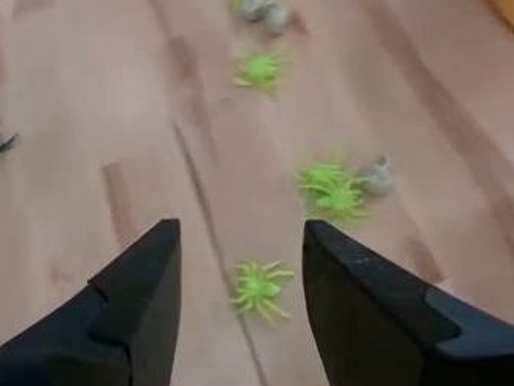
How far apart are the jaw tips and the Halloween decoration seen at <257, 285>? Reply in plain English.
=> Distance from the fingertips to the Halloween decoration seen at <257, 285>: 11.5 cm.
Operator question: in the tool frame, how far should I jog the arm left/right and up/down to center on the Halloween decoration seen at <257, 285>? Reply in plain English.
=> Move 1.2 cm right and 7.1 cm down.
